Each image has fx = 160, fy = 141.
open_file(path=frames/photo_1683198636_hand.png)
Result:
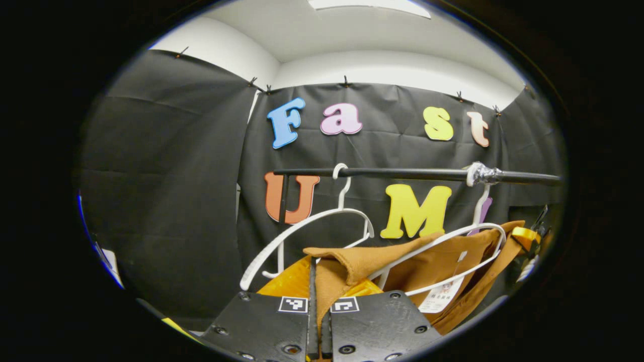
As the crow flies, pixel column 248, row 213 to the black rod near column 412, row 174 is 85.8 cm.
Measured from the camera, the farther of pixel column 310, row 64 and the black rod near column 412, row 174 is pixel column 310, row 64.
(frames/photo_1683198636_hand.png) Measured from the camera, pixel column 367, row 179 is 67.0 cm away.
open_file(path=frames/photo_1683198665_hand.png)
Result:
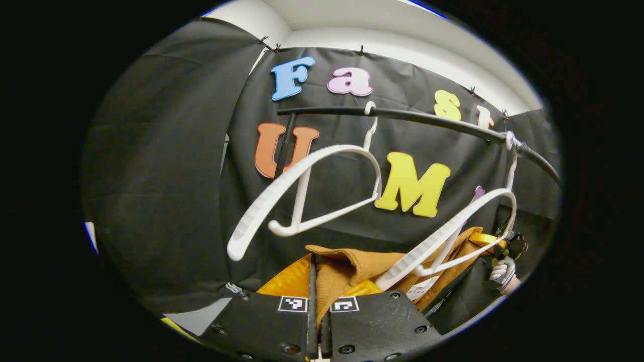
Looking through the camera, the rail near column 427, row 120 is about 16.2 cm away.
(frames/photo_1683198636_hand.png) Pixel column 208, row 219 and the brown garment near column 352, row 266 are 79.7 cm apart.
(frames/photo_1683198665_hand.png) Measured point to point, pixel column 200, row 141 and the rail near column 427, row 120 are 77.7 cm apart.
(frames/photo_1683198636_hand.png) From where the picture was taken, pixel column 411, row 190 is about 61.7 cm away.
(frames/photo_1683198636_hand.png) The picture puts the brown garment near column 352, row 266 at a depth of 9.6 cm.
